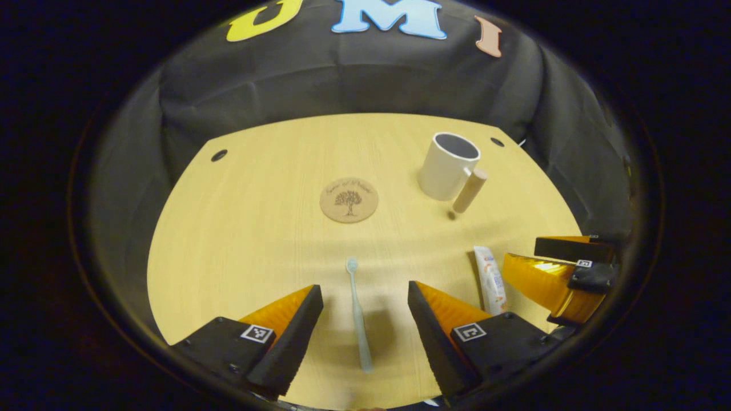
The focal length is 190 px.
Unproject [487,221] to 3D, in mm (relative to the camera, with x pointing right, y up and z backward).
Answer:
(229, -19, -289)

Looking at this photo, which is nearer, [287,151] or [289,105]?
[287,151]

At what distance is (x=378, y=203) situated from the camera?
0.989ft

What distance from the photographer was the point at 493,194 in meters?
0.33

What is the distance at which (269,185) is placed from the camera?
32.0 centimetres

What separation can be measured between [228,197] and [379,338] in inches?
15.20

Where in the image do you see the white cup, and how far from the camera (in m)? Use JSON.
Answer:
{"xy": [446, 165], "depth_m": 0.262}

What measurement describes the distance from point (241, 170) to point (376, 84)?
569mm

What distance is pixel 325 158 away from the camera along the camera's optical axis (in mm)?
373

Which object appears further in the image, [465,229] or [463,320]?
[465,229]

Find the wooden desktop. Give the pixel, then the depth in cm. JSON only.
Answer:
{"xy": [240, 228], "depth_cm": 25.9}

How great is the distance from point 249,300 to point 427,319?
9.17 inches

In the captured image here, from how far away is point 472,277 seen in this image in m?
0.23

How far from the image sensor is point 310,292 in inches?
5.07

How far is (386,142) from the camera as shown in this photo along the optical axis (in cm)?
41.9

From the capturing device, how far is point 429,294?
0.396 feet

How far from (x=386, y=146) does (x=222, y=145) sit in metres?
0.54

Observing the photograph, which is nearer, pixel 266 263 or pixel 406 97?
pixel 266 263

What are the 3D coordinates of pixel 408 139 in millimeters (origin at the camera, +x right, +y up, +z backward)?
(112, 217, -436)
